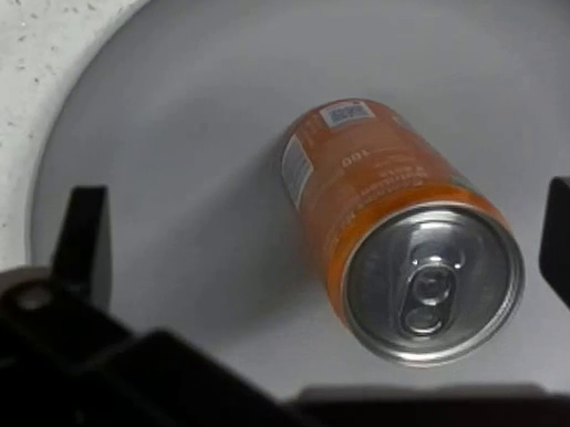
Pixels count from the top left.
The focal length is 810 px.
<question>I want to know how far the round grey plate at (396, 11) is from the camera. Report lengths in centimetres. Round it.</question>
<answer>31</answer>
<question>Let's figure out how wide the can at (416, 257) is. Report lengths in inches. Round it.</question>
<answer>2</answer>
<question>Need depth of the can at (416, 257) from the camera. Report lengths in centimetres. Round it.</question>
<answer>22</answer>
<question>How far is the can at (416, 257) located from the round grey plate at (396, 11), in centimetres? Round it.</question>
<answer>12</answer>
